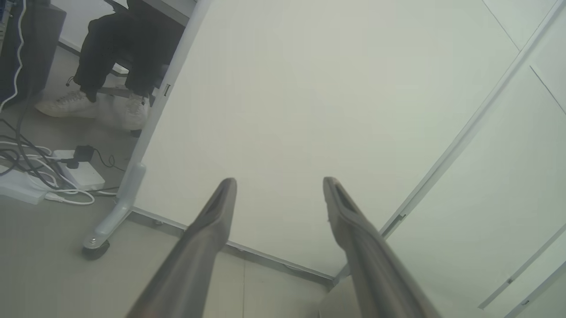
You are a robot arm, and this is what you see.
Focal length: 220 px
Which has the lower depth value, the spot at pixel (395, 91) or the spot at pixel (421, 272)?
spot at pixel (395, 91)
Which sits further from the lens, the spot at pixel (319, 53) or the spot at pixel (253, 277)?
spot at pixel (253, 277)
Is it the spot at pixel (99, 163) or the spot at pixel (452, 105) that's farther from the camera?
spot at pixel (99, 163)
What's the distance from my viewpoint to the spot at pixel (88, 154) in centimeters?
82.7
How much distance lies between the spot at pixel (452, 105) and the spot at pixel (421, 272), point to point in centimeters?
85.0
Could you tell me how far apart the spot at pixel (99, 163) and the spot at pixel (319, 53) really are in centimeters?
98.6
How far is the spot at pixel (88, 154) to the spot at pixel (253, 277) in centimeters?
79.7
